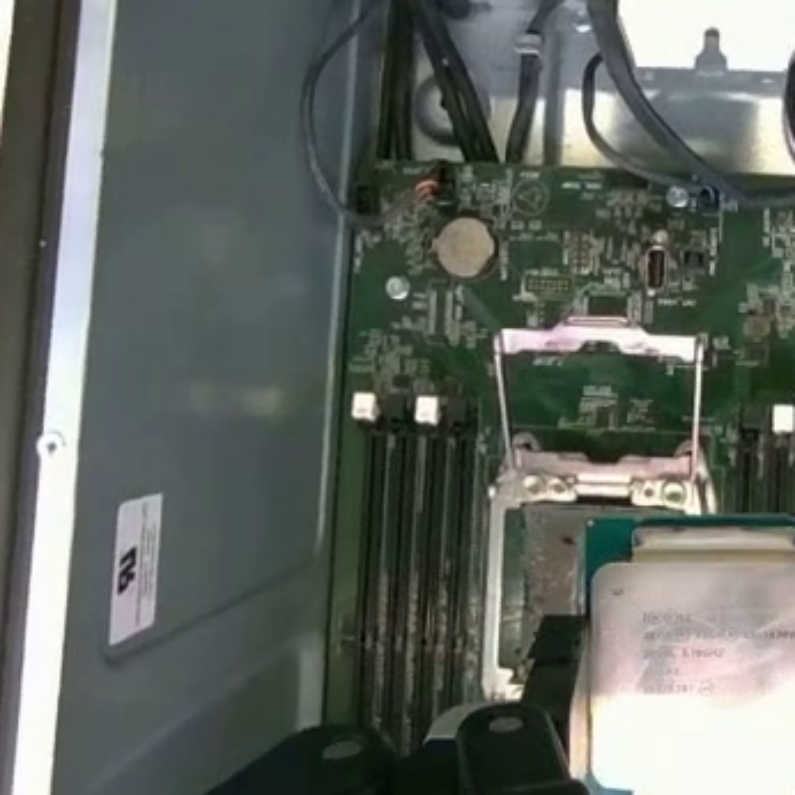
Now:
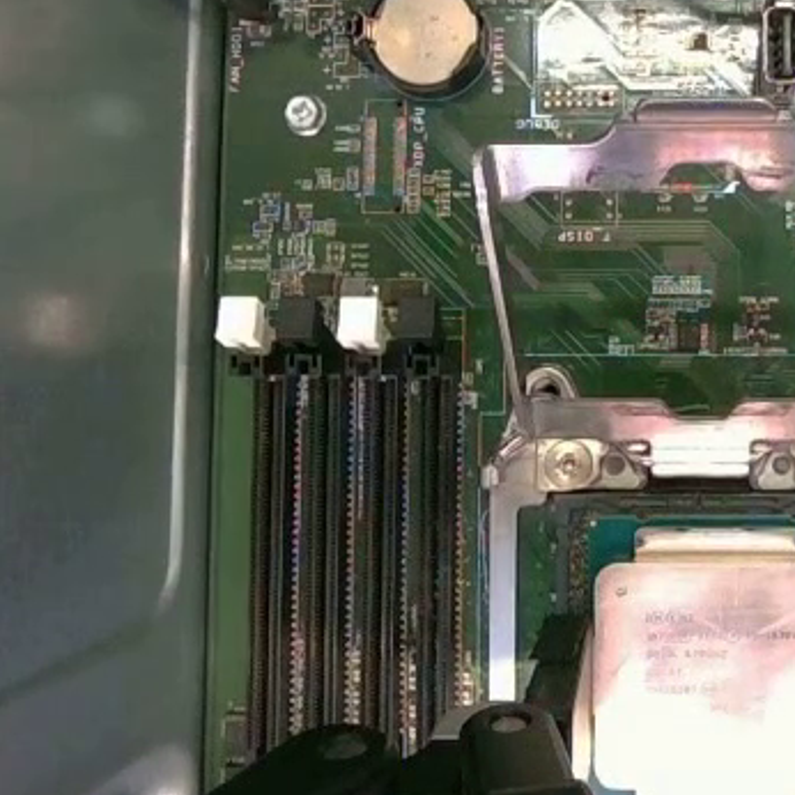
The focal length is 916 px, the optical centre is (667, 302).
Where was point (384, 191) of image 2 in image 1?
[439, 332]
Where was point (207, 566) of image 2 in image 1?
[335, 534]
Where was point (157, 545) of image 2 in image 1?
[313, 521]
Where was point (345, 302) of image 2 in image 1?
[420, 399]
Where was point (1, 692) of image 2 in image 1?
[261, 586]
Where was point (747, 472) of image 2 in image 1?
[628, 494]
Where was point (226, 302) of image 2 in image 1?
[357, 394]
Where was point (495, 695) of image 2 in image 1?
[489, 610]
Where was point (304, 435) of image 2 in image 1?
[391, 465]
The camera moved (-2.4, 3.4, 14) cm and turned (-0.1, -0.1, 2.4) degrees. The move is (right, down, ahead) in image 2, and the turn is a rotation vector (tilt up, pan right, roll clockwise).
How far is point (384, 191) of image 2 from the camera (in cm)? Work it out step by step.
Same point in image 1: (439, 332)
Lens distortion: small
Corrected for the turn = (439, 332) rotated by (0.1, 0.1, -2.4) degrees = (442, 340)
Disparity in y = 340 − 191 = 149 px
Pixels from centre = 340 − 302 = 38 px
Depth = (focal length × move down − pixels from centre × move ahead) / disparity = (916 × 3.4 − 38 × 14) / 149 = (3114.4 − 532) / 149 = 2582.4 / 149 = 17.3 cm
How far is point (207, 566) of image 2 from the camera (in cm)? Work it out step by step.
Same point in image 1: (335, 534)
Lens distortion: small
Corrected for the turn = (335, 534) rotated by (0.1, 0.1, -2.4) degrees = (347, 546)
Disparity in x = 347 − 207 = 140 px
Pixels from centre = 347 − 667 = -320 px
Depth = (focal length × move right − pixels from centre × move ahead) / disparity = (916 × (-2.4) − (-320) × 14) / 140 = (-2198.4 − (-4480)) / 140 = 2281.6 / 140 = 16.3 cm
